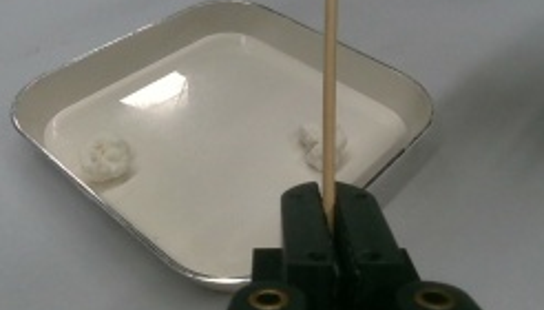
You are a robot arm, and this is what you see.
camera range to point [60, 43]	0.279 metres
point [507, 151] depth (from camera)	0.232 metres
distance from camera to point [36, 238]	0.183 metres
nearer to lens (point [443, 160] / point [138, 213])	Point [138, 213]
